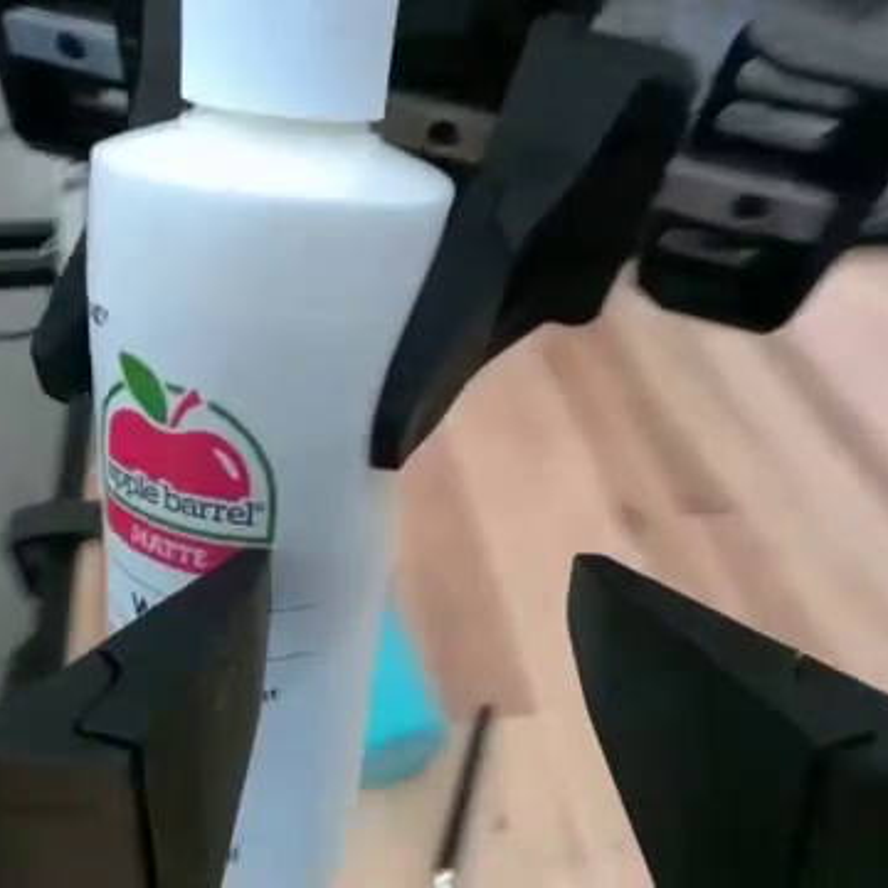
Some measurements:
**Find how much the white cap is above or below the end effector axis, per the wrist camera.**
The white cap is 2.6 inches up.

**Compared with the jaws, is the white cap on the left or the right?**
Confirmed: left.

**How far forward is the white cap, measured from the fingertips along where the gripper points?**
0.3 inches along the approach axis.

